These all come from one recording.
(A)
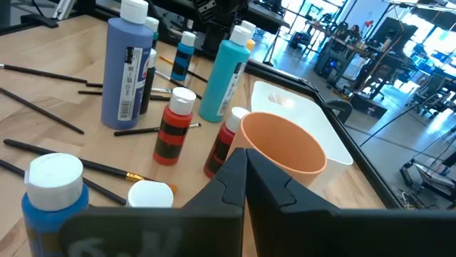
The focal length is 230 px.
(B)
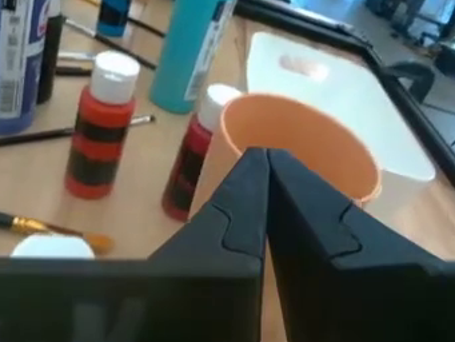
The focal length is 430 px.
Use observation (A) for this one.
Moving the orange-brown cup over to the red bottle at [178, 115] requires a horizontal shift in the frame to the left.
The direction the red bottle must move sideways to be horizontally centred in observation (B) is right.
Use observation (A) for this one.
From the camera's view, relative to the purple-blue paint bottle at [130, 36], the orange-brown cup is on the right.
